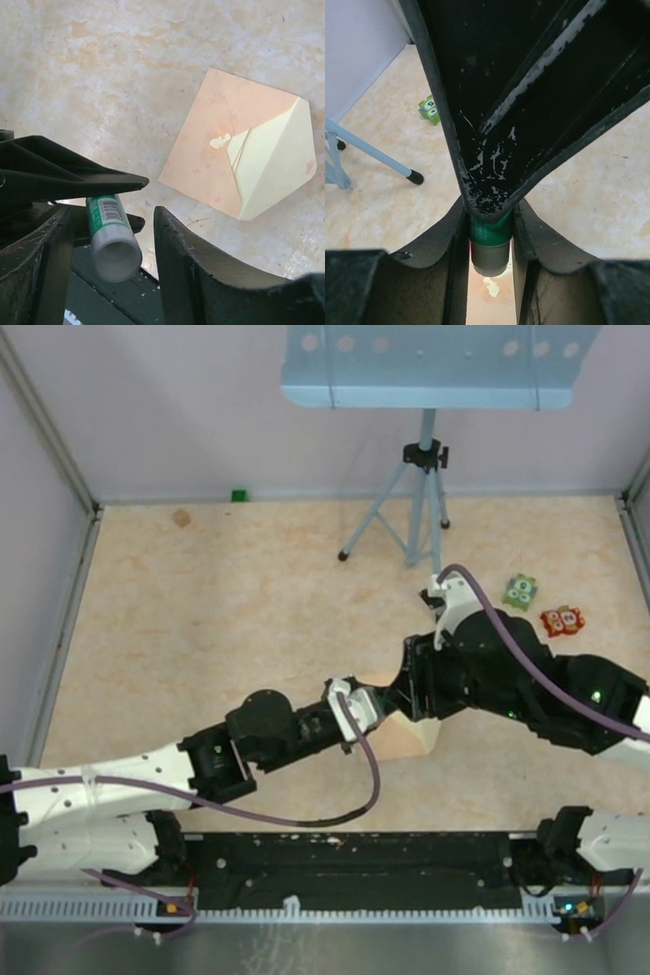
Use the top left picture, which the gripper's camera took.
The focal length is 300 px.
<question>how far is the cap seen at x=117, y=255 away from the gripper tips
Tell me briefly.</question>
<answer>Around 3.5 cm to the cap seen at x=117, y=255.</answer>
